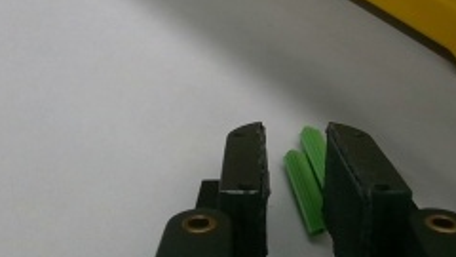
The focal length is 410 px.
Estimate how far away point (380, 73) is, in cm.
14.8
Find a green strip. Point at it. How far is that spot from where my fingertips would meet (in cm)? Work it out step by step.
Where the fingertips would meet: pixel (292, 157), depth ~ 11.2 cm
Green strip: pixel (297, 166), depth ~ 10.4 cm
Forward = object depth - fingertip depth = 10.4 - 11.2 = -0.8 cm
Right of the fingertips ~ 0.1 cm
Down from the fingertips ~ 0.2 cm
Total distance = sqrt(forward**2 + right**2 + down**2) = sqrt((-0.8)**2 + 0.1**2 + 0.2**2) = 0.8 cm
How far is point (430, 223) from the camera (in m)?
0.066
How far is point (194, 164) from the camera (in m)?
0.119
